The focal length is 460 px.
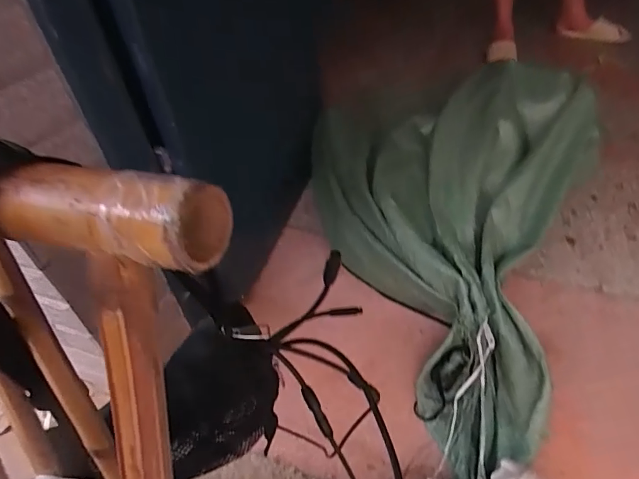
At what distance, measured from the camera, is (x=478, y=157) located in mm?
838

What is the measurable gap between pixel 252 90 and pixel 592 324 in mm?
870

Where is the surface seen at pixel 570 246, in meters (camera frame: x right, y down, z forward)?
(0.555, 0.016, 0.962)

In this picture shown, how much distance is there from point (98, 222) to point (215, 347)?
0.702 ft

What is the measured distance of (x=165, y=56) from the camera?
888mm

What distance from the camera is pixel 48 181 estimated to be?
23.6 cm

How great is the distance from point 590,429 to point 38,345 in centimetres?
76.9

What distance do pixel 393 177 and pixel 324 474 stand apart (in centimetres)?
50.2

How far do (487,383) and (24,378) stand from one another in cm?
59.9

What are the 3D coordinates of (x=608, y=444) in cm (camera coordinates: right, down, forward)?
(45.8, 32.4, 67.6)

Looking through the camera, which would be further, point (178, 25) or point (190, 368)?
point (178, 25)

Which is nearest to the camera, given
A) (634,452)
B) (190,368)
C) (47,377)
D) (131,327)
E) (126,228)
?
(126,228)

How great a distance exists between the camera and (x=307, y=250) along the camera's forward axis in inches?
42.69

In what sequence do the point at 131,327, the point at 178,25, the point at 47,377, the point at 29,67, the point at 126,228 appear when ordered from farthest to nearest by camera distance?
1. the point at 178,25
2. the point at 29,67
3. the point at 47,377
4. the point at 131,327
5. the point at 126,228

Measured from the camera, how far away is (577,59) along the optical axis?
5.280 feet

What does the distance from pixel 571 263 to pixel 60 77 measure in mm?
944

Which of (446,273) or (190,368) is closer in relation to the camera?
(190,368)

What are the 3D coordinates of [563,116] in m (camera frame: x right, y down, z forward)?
(0.467, -0.233, 0.841)

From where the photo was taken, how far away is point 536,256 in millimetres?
963

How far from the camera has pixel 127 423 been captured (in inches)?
10.42

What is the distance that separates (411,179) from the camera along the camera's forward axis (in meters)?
0.803

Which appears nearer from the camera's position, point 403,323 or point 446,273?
point 446,273

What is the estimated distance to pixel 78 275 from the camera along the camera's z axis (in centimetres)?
59.2
